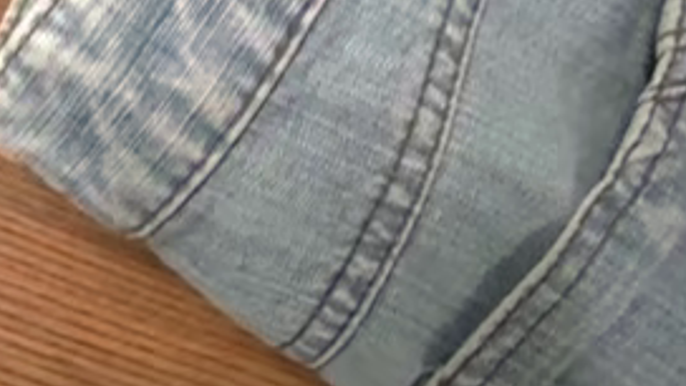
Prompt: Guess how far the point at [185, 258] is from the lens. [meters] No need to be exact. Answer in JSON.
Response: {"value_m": 0.18}

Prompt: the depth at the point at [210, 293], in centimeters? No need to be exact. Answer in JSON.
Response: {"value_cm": 18}

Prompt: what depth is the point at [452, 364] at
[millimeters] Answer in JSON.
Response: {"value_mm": 201}

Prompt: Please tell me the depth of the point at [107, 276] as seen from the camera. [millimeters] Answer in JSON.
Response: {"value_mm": 183}

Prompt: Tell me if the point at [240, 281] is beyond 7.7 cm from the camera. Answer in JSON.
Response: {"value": true}

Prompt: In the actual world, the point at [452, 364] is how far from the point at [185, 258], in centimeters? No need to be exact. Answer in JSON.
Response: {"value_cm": 7}

